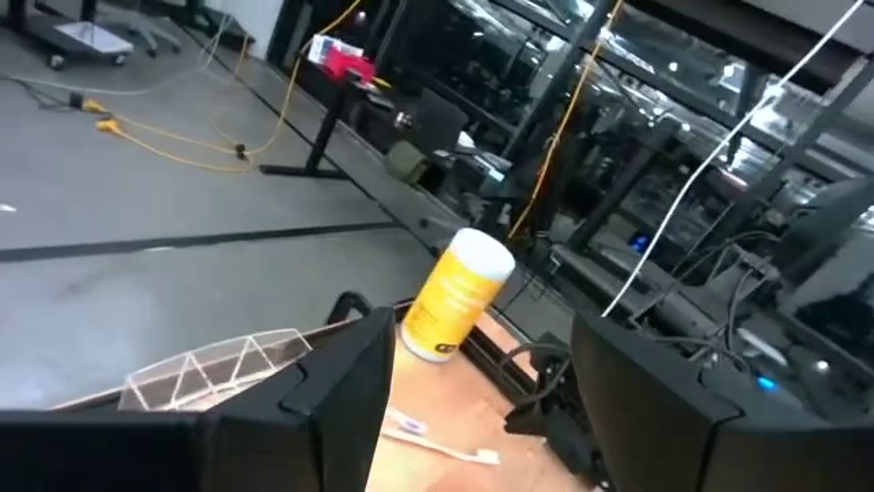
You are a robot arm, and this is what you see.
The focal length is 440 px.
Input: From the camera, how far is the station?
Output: 46.8 cm
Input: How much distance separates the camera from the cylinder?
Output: 69.3 cm
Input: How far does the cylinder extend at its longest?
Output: 23.2 cm
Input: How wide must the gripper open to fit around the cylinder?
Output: 10.4 cm
